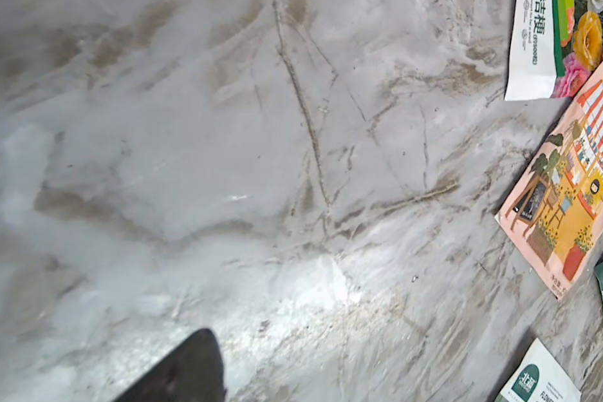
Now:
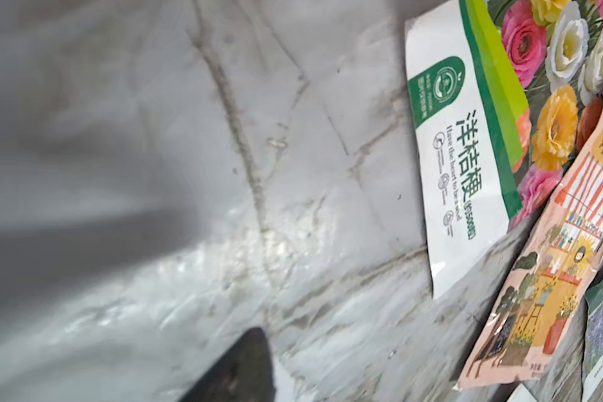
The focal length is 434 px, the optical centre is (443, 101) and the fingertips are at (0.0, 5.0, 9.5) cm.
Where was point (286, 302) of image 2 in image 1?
[335, 216]
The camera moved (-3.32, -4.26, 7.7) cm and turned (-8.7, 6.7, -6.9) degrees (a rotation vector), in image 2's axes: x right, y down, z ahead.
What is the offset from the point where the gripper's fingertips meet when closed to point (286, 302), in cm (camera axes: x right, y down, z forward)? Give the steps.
In image 1: (335, 216)
Lens distortion: small
Corrected for the turn = (335, 216) rotated by (8.7, -6.7, 6.9) degrees = (273, 134)
Parallax in y = 134 − 302 = -168 px
Pixels from centre = 134 − 101 = 33 px
Depth = (focal length × move down − pixels from centre × move ahead) ÷ parallax = (434 × (-4.26) − 33 × 7.7) ÷ (-168) = (-1848.84 − 254.1) ÷ (-168) = -2102.94 ÷ (-168) = 12.5 cm
Right of the camera ≈ -4.5 cm
Down from the camera ≈ 5.4 cm
From the fingertips = (right, down, depth) − fingertips = (-4.5, 5.4, 12.5) − (0.0, 5.0, 9.5) = (-4.5, 0.4, 3.0) cm
Between the fingers? no
